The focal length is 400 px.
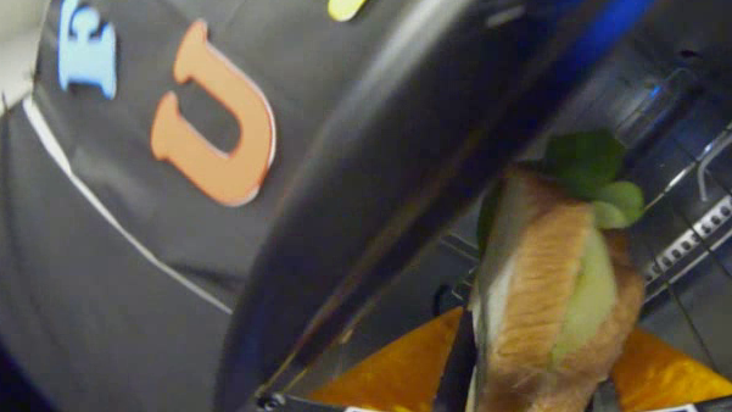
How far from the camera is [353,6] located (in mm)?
501

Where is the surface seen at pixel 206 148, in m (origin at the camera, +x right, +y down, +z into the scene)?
(-0.328, -0.114, 0.745)

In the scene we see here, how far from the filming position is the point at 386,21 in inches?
19.18

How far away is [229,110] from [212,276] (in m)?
0.445

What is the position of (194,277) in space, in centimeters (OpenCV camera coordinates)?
(-43.1, 19.6, 88.6)

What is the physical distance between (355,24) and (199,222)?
1.908ft

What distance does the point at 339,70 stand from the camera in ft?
1.806

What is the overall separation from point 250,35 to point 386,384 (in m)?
0.659

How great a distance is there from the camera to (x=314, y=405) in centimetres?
8.5

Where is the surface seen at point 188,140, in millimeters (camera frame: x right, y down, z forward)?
(-384, -133, 765)

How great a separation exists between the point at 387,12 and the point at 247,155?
0.372m

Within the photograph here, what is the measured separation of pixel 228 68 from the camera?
650 millimetres

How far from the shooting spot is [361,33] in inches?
20.17

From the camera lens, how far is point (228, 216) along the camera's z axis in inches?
31.02

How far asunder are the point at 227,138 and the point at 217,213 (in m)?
0.187

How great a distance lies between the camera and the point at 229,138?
0.706 metres

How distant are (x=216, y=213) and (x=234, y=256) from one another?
0.353 feet

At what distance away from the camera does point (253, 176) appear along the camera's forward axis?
2.335ft
